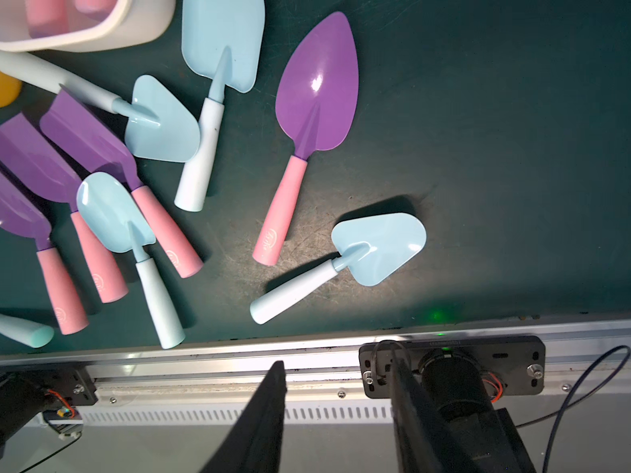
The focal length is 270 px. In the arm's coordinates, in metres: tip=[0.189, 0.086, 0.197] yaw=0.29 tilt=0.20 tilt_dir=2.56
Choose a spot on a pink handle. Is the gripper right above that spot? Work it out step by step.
Pink handle: at (285, 199)
Spot straight below the gripper: (358, 224)
Gap right in the picture: about -0.071 m
Gap up in the picture: about 0.022 m
Picture right, in the arm's axes = (cos(yaw), sin(yaw)) = (cos(0.29), sin(0.29)) = (0.958, 0.286)
Picture up, in the arm's axes = (-sin(yaw), cos(yaw)) = (-0.286, 0.958)
Move = gap right * picture right + gap up * picture up = -0.071 * (0.958, 0.286) + 0.022 * (-0.286, 0.958) = (-0.074, 0.001) m
Target = tip + move = (0.189, 0.086) + (-0.074, 0.001) = (0.115, 0.087) m
Length of the move = sqrt((-0.074)^2 + 0.001^2) = 0.074 m
Lined up (within 0.02 m)? 0.074 >= 0.02, so no
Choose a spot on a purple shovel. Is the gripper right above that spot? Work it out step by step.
Purple shovel: at (317, 92)
Spot straight below the gripper: (358, 224)
Gap right in the picture: about -0.040 m
Gap up in the picture: about 0.110 m
Picture right, in the arm's axes = (cos(yaw), sin(yaw)) = (cos(0.29), sin(0.29)) = (0.958, 0.286)
Picture up, in the arm's axes = (-sin(yaw), cos(yaw)) = (-0.286, 0.958)
Move = gap right * picture right + gap up * picture up = -0.040 * (0.958, 0.286) + 0.110 * (-0.286, 0.958) = (-0.070, 0.094) m
Target = tip + move = (0.189, 0.086) + (-0.070, 0.094) = (0.119, 0.180) m
Length of the move = sqrt((-0.070)^2 + 0.094^2) = 0.117 m
Lined up (within 0.02 m)? 0.117 >= 0.02, so no
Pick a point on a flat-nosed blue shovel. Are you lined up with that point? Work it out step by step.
Flat-nosed blue shovel: at (111, 214)
Spot straight below the gripper: (358, 224)
Gap right in the picture: about -0.272 m
Gap up in the picture: about -0.003 m
Picture right, in the arm's axes = (cos(yaw), sin(yaw)) = (cos(0.29), sin(0.29)) = (0.958, 0.286)
Picture up, in the arm's axes = (-sin(yaw), cos(yaw)) = (-0.286, 0.958)
Move = gap right * picture right + gap up * picture up = -0.272 * (0.958, 0.286) + (-0.003) * (-0.286, 0.958) = (-0.260, -0.081) m
Target = tip + move = (0.189, 0.086) + (-0.260, -0.081) = (-0.071, 0.005) m
Length of the move = sqrt((-0.260)^2 + (-0.081)^2) = 0.272 m
Lined up (within 0.02 m)? 0.272 >= 0.02, so no
